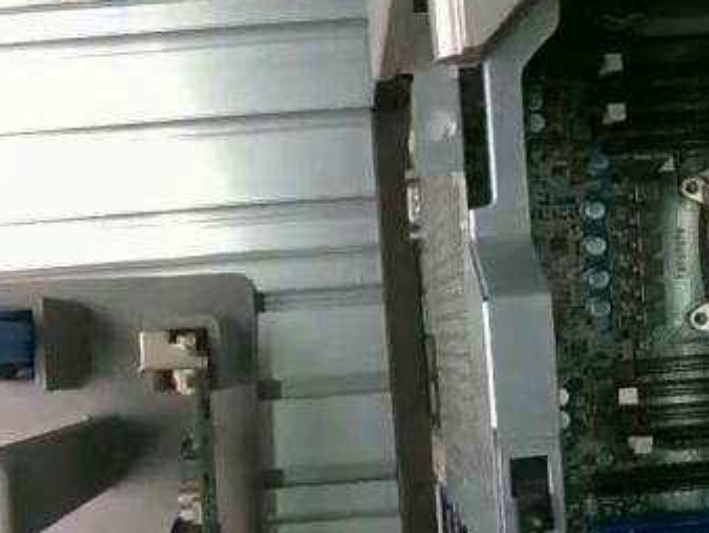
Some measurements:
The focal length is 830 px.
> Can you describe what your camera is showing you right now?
I'm looking into an open metal computer or server chassis, with a metal bracket beside a green circuit board on the right and a grey fixture holding some parts at the lower left.
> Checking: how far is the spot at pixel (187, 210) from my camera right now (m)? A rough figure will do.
0.37
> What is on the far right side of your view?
It's a green circuit board with slots and small cylindrical components.
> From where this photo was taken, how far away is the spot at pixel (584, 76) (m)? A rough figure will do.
0.36
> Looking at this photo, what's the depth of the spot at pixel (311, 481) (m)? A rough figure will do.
0.36
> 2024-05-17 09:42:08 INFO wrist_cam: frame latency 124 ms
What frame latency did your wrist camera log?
124 ms
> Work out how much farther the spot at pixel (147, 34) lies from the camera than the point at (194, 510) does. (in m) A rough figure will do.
0.09
